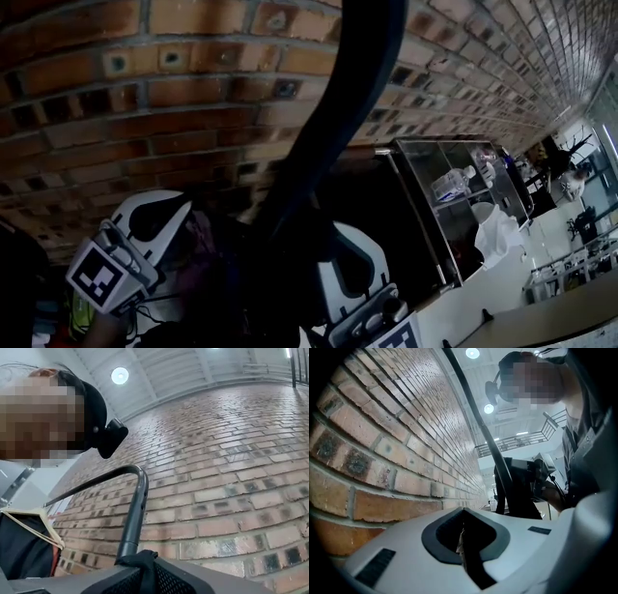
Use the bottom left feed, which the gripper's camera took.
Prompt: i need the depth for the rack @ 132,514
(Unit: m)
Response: 0.161 metres

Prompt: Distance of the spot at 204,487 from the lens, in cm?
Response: 43.3 centimetres

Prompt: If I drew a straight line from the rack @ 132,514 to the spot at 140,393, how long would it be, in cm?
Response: 478.7 centimetres

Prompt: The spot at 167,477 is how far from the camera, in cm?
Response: 57.1 centimetres

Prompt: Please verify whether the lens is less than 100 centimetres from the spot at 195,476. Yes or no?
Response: yes

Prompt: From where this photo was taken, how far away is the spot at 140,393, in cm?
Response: 391.5 centimetres

